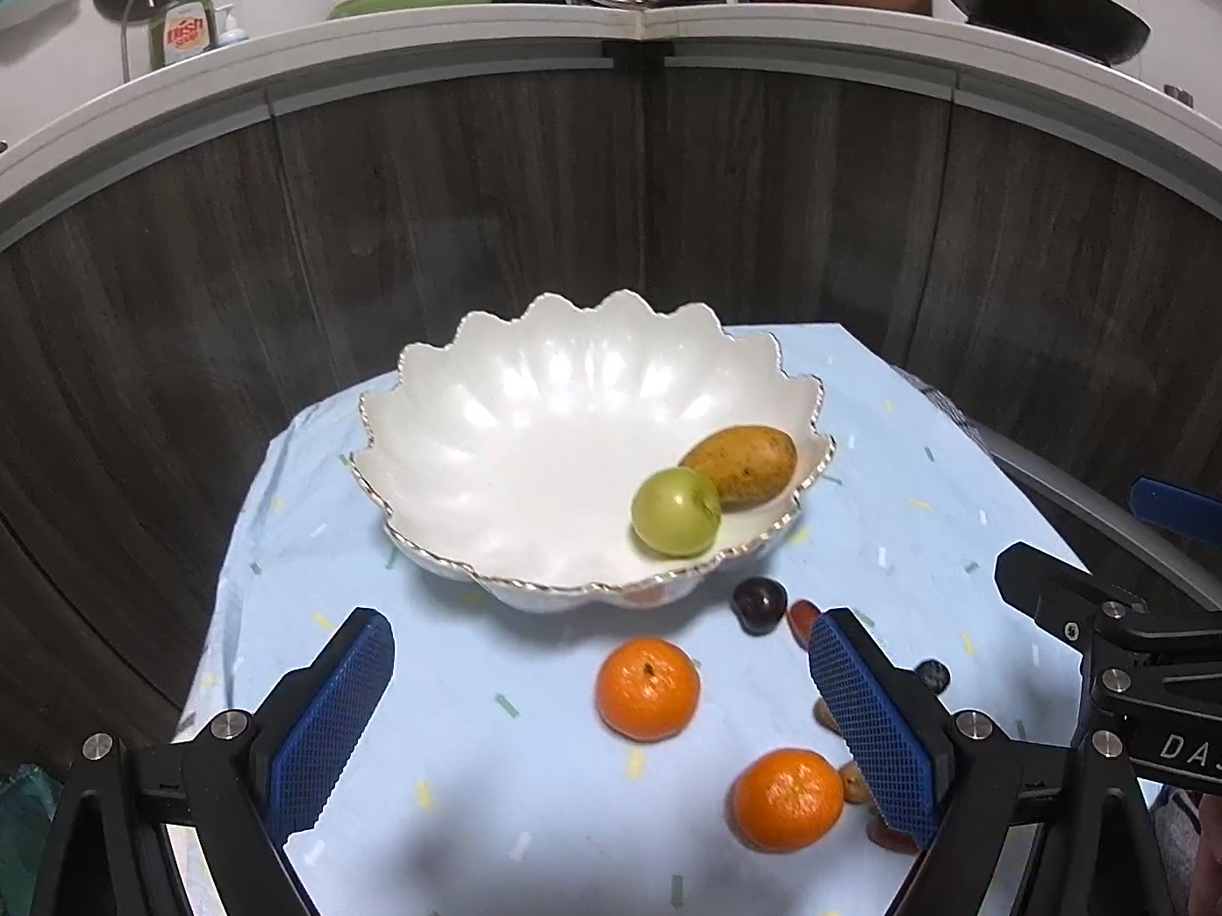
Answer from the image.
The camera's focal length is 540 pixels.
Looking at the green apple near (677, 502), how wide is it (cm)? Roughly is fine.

Maybe 5 centimeters.

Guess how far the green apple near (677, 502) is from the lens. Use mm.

Approximately 268 millimeters.

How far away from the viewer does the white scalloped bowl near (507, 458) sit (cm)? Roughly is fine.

Roughly 36 centimeters from the viewpoint.

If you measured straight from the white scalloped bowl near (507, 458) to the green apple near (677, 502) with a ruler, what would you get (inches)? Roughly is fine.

The distance is about 6 inches.

